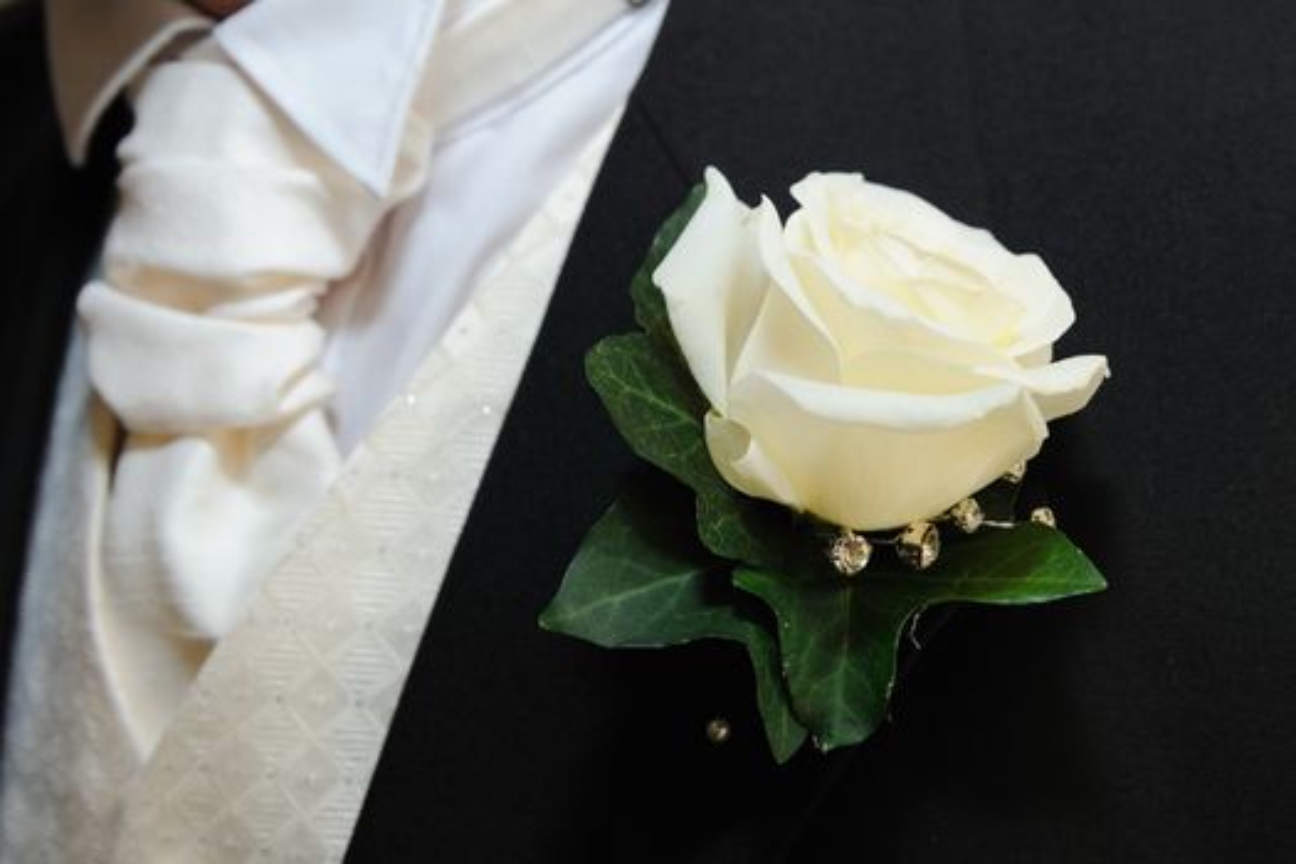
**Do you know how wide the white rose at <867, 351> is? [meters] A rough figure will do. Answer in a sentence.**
To grasp the white rose at <867, 351>, the gripper must open about 0.06 meters.

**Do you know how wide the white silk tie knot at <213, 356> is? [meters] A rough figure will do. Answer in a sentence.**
To grasp the white silk tie knot at <213, 356>, the gripper must open about 0.05 meters.

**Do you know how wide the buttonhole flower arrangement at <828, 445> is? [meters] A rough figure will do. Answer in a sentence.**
To grasp the buttonhole flower arrangement at <828, 445>, the gripper must open about 0.08 meters.

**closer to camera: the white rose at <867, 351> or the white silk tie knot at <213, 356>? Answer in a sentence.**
In the depth comparison of the white rose at <867, 351> and the white silk tie knot at <213, 356>, the closer one is the white rose.

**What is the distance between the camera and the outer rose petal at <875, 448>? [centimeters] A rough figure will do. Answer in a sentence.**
In this image, the depth of the outer rose petal at <875, 448> is roughly 29 centimeters.

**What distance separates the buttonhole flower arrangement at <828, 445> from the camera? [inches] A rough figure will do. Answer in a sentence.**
Seen from the camera, the buttonhole flower arrangement at <828, 445> lies at a depth of 11 inches.

